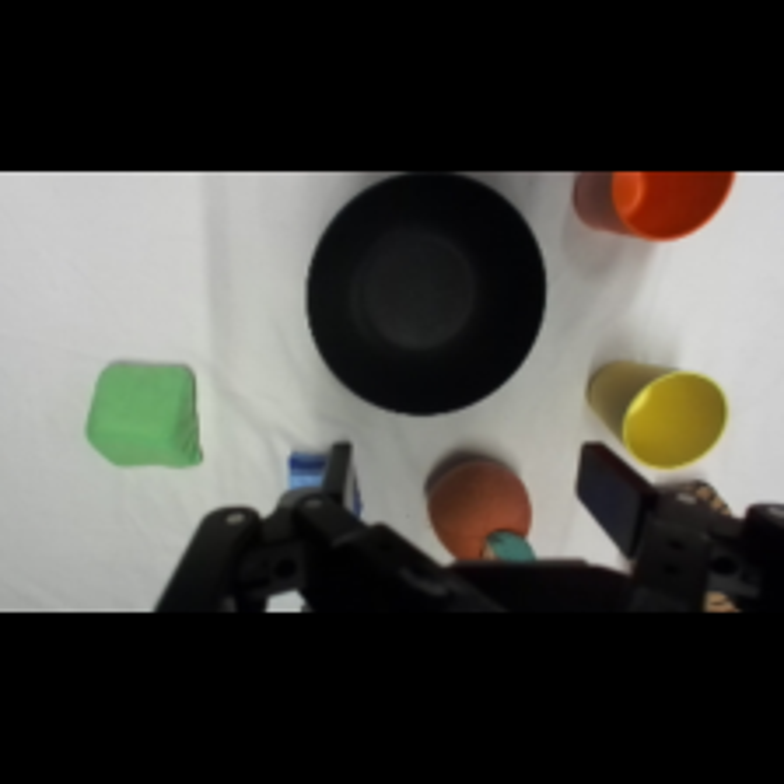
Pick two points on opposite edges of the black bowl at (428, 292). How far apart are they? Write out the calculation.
Physical span ≈ 17.6 cm
Edges: (309, 295), (544, 295)
Span in pixels = 544 − 309 = 235 px
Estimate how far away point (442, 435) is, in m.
0.408
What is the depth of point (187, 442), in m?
0.391
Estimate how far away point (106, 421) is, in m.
0.372
